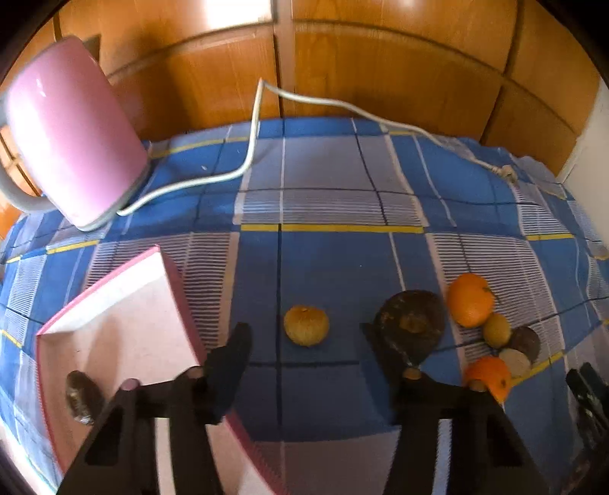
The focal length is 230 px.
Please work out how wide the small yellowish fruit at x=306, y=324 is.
27 millimeters
